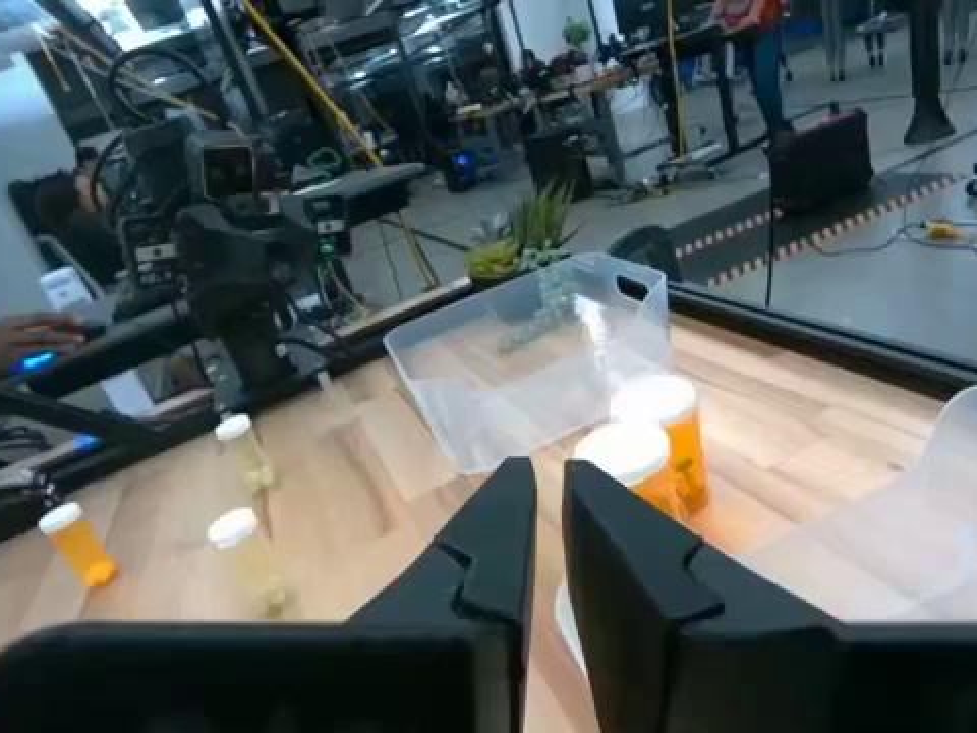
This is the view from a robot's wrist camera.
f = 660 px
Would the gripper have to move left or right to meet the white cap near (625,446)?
right
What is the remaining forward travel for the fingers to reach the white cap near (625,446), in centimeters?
18.3
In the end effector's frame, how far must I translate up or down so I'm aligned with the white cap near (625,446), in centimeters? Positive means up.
-8.8
